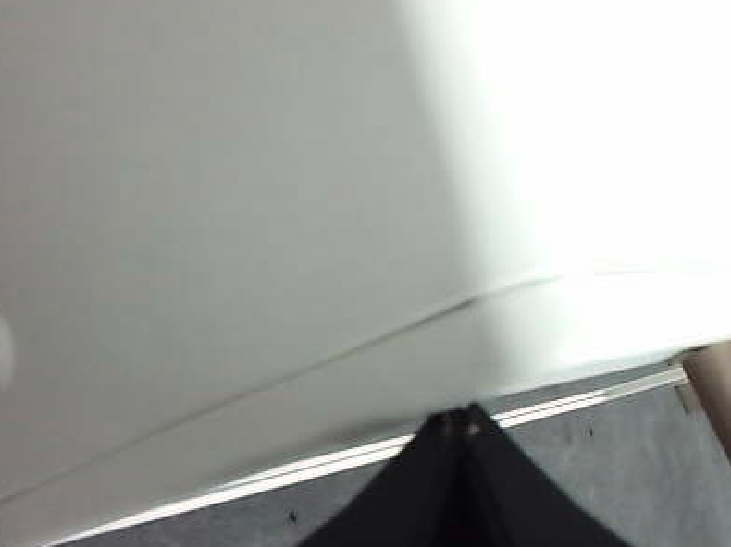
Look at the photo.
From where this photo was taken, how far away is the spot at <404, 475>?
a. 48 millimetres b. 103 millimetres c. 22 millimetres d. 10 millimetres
b. 103 millimetres
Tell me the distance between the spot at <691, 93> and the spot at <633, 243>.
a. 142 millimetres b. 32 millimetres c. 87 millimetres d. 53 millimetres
d. 53 millimetres
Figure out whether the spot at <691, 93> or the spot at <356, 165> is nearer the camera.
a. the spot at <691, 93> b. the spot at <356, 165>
b. the spot at <356, 165>
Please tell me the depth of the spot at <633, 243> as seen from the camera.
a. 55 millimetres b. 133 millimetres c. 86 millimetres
b. 133 millimetres
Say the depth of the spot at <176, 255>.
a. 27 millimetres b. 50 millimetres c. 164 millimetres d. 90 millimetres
c. 164 millimetres
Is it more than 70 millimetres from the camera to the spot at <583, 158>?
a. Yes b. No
a. Yes
